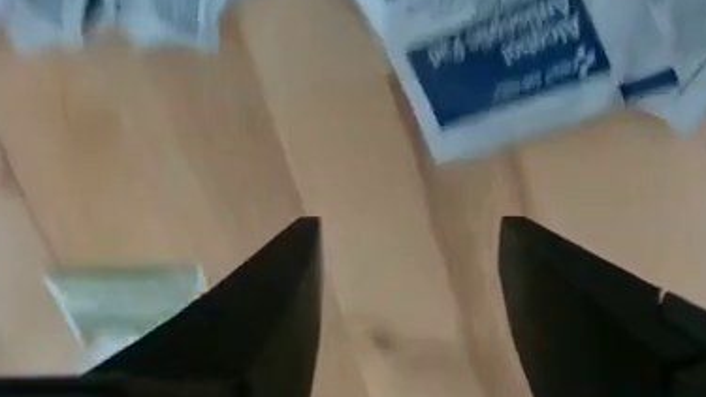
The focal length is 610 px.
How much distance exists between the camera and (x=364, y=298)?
16.5 centimetres

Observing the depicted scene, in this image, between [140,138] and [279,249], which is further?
[140,138]

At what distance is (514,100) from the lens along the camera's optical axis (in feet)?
0.405

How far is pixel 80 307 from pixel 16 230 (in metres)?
0.031

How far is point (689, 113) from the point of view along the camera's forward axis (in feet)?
0.383

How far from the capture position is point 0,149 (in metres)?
0.178

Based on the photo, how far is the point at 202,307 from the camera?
73 millimetres

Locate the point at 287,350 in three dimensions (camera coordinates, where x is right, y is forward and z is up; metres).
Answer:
(-0.008, 0.077, -0.019)

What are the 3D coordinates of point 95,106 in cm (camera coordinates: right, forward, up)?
(-6.7, 16.0, 2.4)

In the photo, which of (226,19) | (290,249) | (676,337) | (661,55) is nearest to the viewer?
(676,337)

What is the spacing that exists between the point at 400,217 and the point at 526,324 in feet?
0.193

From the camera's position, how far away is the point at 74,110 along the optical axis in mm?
163

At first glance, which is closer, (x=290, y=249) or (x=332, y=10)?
(x=290, y=249)

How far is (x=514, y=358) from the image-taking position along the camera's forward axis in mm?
161

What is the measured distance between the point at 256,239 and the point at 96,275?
6.0 cm

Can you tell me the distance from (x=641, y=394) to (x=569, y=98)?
0.227ft

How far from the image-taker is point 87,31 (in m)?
0.142

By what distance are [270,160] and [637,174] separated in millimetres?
84

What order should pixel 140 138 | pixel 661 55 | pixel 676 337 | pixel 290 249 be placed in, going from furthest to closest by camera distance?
pixel 140 138 > pixel 661 55 > pixel 290 249 > pixel 676 337

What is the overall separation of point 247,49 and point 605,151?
0.267 ft

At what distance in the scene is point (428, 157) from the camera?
0.139 m

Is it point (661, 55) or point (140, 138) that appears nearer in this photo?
point (661, 55)

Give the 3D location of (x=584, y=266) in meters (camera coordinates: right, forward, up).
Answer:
(0.032, 0.085, -0.009)
